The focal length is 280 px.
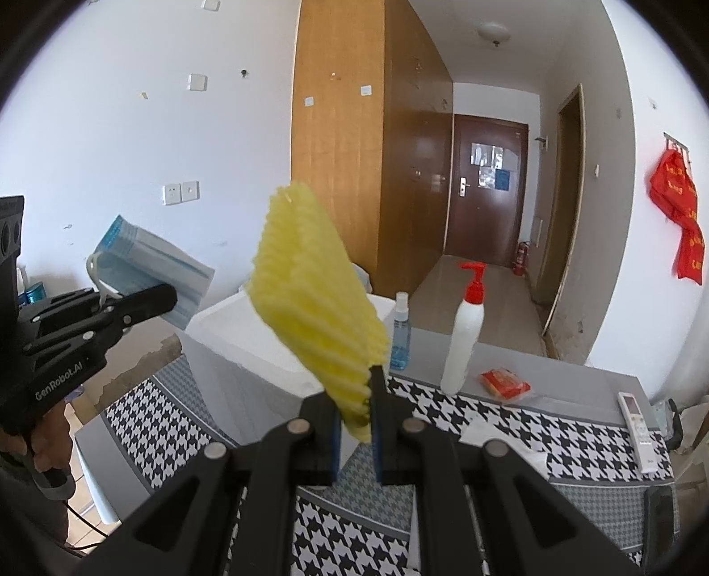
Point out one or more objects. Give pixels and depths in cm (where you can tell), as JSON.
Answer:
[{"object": "yellow foam net", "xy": [316, 293]}, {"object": "red packet", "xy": [506, 384], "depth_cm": 35.9}, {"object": "small blue spray bottle", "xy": [400, 334]}, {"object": "remote control", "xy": [638, 432]}, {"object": "white pump bottle", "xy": [463, 338], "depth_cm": 33.9}]

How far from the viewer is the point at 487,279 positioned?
9.655ft

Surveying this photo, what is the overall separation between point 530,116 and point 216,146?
3.63 m

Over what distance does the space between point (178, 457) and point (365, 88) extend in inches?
62.61

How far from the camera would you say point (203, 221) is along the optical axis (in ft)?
3.61

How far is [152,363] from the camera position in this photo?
3.135 ft

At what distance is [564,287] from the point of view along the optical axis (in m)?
1.58

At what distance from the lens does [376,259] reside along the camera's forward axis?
1.51 meters

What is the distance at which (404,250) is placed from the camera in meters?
1.95

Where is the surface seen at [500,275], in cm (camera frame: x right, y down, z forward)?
(181.7, -17.5, 308.3)

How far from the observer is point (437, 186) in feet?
8.66

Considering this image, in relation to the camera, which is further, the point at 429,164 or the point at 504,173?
the point at 504,173

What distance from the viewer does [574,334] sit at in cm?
123.7

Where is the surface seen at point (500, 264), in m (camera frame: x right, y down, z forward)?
(2.030, -0.344, 3.426)

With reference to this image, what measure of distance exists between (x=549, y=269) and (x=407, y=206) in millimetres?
1631

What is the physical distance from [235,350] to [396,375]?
0.938 ft

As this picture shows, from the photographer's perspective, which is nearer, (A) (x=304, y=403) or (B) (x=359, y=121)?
(A) (x=304, y=403)

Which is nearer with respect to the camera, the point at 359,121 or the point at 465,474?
the point at 465,474
